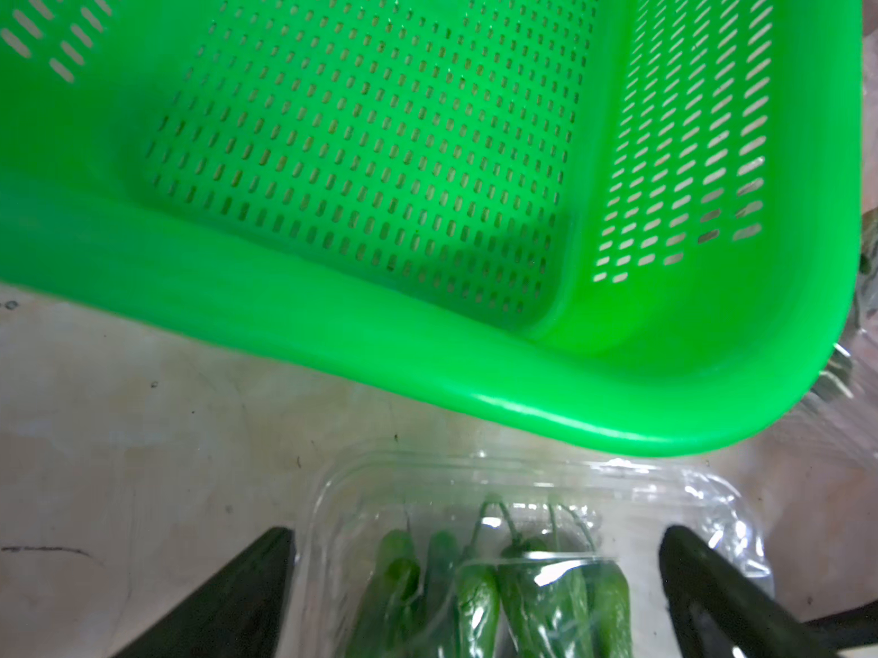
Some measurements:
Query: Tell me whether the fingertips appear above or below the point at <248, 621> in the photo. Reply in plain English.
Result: In the photo, the fingertips are above the point at <248, 621>.
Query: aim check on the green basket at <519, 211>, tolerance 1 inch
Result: No.
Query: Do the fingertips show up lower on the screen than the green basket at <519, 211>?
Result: Yes.
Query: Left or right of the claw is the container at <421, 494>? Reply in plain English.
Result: Confirmed: left.
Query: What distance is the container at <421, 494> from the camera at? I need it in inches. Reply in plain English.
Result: 5.9 inches or so.
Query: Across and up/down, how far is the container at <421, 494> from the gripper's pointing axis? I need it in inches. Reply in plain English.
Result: You'd move 0.8 inches left and 1.3 inches down.
